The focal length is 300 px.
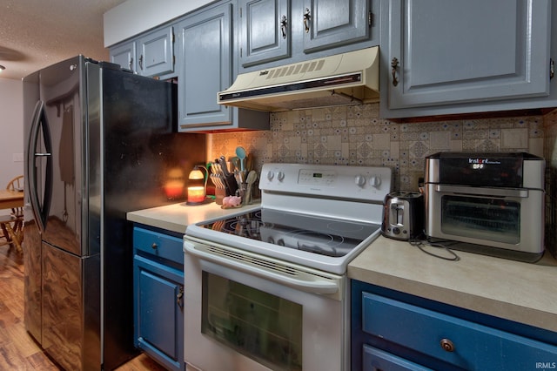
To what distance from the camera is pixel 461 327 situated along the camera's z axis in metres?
0.77

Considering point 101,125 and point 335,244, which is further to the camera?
point 101,125

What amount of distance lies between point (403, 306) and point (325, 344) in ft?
0.90

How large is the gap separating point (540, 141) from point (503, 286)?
0.74 meters

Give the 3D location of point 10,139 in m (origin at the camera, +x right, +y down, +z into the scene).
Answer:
(-4.11, -0.70, 4.63)

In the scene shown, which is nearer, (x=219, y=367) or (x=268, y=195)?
(x=219, y=367)

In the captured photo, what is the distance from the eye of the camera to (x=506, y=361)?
2.35 ft

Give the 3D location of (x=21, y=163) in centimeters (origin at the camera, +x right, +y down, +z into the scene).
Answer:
(-406, -35, 476)

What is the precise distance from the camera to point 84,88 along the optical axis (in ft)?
4.88

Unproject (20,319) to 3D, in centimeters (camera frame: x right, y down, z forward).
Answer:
(-188, 97, 220)

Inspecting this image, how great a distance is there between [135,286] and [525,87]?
76.8 inches

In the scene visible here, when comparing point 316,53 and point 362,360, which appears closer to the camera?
point 362,360

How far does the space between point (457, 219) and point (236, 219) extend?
0.98m

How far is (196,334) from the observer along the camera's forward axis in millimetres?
1314

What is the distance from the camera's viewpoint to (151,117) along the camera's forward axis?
70.7 inches

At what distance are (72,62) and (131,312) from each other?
1.38 metres

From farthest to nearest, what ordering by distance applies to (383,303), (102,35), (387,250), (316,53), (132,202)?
(102,35) > (132,202) > (316,53) > (387,250) > (383,303)

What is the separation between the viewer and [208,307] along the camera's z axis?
4.23ft

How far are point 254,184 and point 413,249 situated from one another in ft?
3.84

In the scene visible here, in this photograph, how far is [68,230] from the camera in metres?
1.59

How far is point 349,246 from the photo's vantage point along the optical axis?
109cm

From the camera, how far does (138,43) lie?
2.14 metres

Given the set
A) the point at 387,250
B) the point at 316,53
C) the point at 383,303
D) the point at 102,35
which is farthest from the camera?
the point at 102,35
